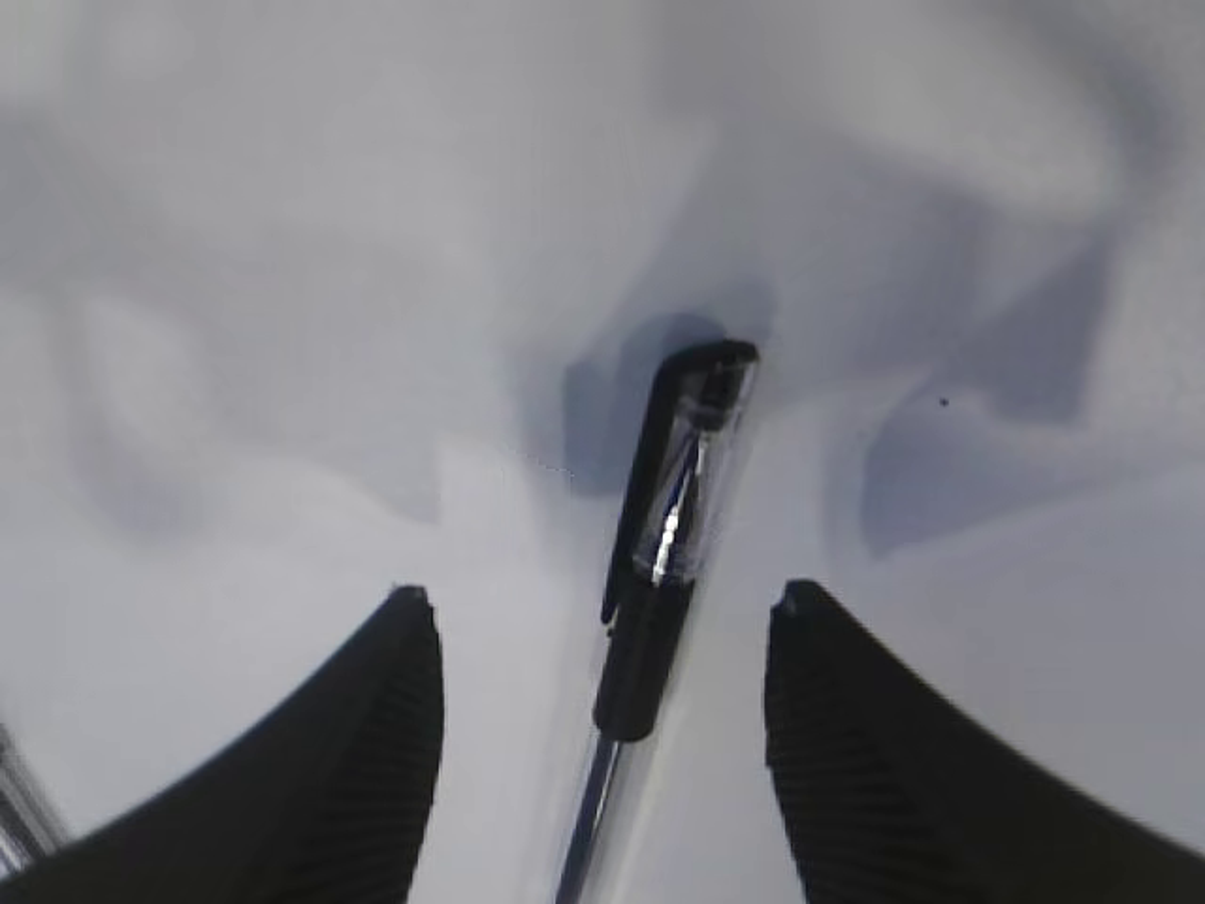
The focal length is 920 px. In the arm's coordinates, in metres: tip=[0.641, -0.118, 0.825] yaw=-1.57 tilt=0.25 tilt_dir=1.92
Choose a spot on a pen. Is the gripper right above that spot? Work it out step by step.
Pen: at (705, 381)
Spot straight below the gripper: (625, 527)
Gap right in the image ≈ 0.010 m
Gap up in the image ≈ 0.025 m
Image right, in the arm's axes = (cos(yaw), sin(yaw)) = (cos(-1.57), sin(-1.57)) = (0.001, -1.000)
Image up, in the arm's axes = (-sin(yaw), cos(yaw)) = (1.000, 0.001)
Move = gap right × image right + gap up × image up = 0.010 × (0.001, -1.000) + 0.025 × (1.000, 0.001) = (0.025, -0.010) m
Goal = tip + move = (0.641, -0.118) + (0.025, -0.010) = (0.666, -0.128) m
Distance to move = √(0.025² + (-0.010)²) = 0.027 m
Lined up (within 0.02 m)? 0.027 ≥ 0.02, so no
